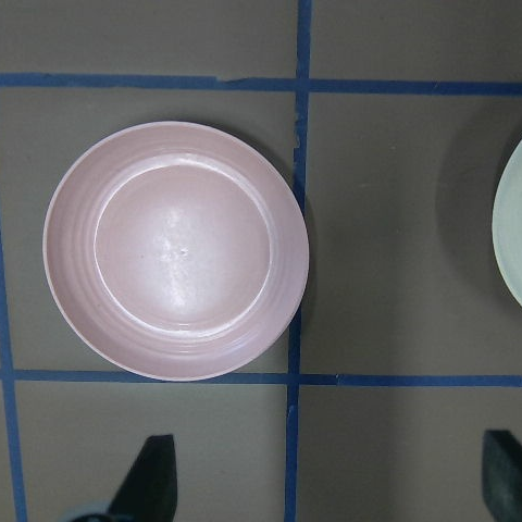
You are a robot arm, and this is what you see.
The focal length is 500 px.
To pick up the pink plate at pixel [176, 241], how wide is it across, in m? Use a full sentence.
To fit around the pink plate at pixel [176, 241], the fingers should spread 0.204 meters.

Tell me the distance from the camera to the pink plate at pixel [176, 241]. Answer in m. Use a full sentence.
The distance from the camera to the pink plate at pixel [176, 241] is 0.408 meters.

